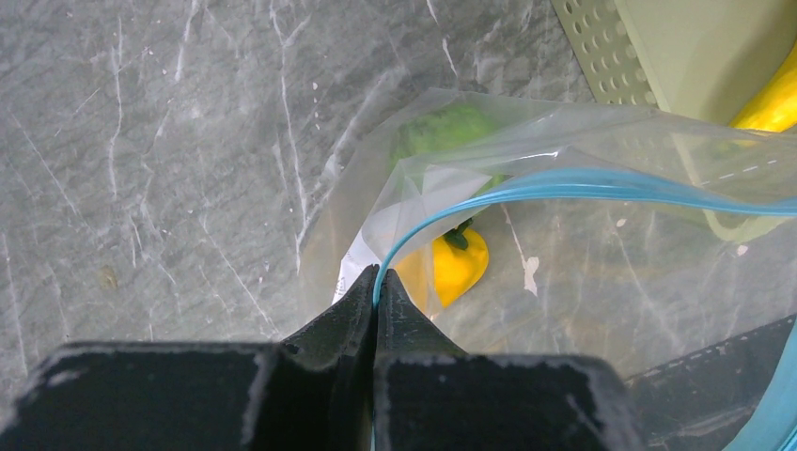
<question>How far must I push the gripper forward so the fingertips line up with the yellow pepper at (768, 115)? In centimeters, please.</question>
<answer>14.5 cm.</answer>
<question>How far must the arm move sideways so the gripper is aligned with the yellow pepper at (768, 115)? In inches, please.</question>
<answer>Maybe 9.7 in right.</answer>
